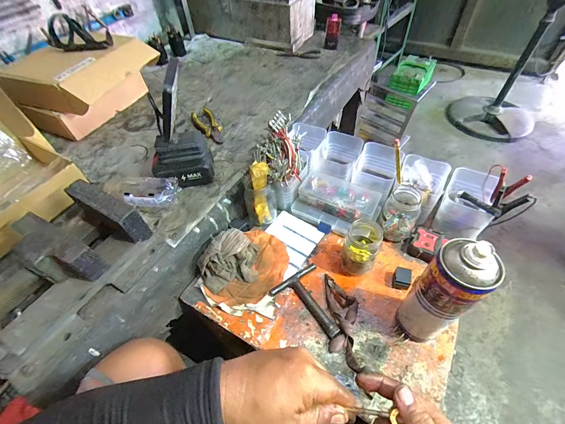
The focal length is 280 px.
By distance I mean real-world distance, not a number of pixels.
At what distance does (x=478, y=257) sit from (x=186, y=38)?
121.5cm

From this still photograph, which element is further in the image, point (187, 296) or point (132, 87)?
point (132, 87)

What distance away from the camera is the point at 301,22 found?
97.4cm

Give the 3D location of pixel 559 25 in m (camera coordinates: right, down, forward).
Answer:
(1.579, -1.067, 1.579)

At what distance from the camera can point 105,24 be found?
85.0 centimetres

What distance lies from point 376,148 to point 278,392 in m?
0.52

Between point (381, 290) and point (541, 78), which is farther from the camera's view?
point (541, 78)

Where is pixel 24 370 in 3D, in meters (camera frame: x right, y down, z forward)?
(-0.336, 0.206, 0.360)

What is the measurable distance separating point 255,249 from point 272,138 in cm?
23.3

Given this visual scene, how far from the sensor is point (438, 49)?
1970 millimetres

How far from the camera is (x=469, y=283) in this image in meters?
0.29

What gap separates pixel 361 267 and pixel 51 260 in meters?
0.47

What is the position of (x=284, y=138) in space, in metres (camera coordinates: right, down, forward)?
(0.003, -0.151, 0.572)

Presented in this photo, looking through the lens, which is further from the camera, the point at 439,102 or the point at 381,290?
the point at 439,102

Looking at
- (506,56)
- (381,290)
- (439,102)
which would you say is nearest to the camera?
(381,290)

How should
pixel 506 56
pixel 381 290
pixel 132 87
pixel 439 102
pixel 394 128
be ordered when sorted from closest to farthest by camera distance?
pixel 381 290 → pixel 132 87 → pixel 394 128 → pixel 439 102 → pixel 506 56

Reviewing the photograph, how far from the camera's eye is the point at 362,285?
19.89 inches

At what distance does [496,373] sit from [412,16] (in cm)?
206.1

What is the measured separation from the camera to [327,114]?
0.83 metres

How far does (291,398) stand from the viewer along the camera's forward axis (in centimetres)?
26.2

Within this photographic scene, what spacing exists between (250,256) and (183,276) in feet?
0.41

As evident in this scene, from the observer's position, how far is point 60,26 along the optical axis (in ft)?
2.27

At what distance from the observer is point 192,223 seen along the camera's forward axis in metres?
0.52
